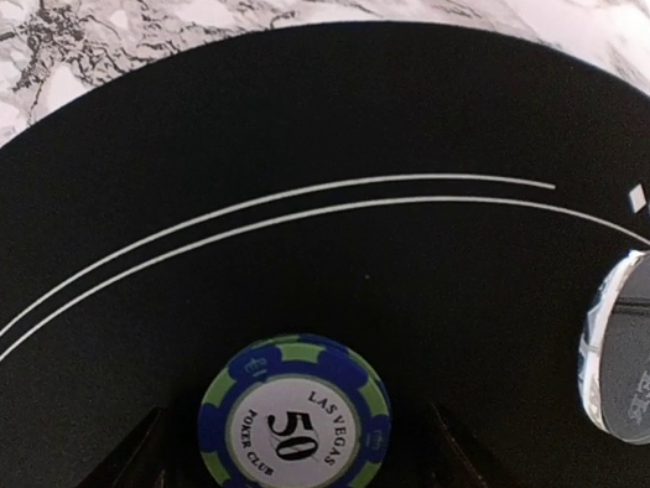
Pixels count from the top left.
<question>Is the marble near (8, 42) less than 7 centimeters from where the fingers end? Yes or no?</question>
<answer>no</answer>
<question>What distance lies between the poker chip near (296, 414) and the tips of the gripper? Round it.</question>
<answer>about 2 centimeters</answer>
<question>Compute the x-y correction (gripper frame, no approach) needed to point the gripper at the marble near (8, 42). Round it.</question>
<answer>9 centimeters left, 9 centimeters up</answer>
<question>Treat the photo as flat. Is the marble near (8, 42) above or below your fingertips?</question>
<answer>above</answer>
